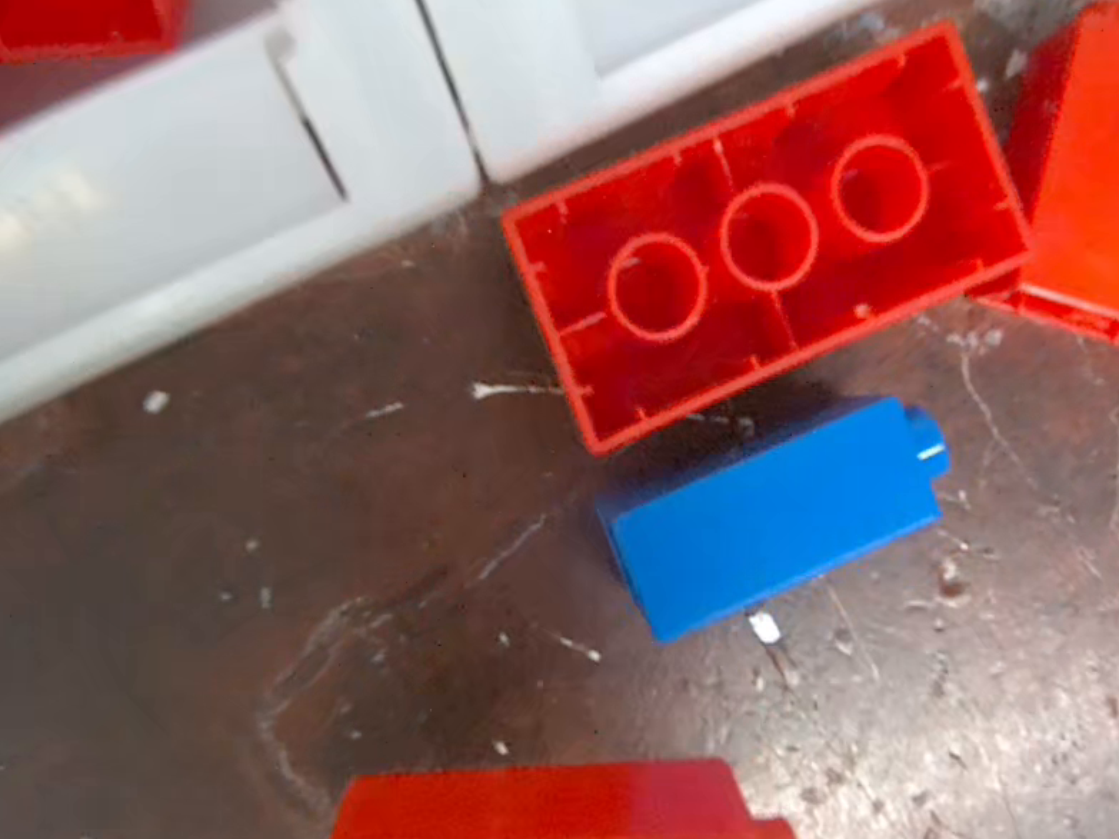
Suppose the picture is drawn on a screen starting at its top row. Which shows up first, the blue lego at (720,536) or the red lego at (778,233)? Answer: the red lego
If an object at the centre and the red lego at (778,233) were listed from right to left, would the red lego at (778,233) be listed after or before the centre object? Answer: before
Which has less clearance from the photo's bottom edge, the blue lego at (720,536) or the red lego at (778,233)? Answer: the blue lego
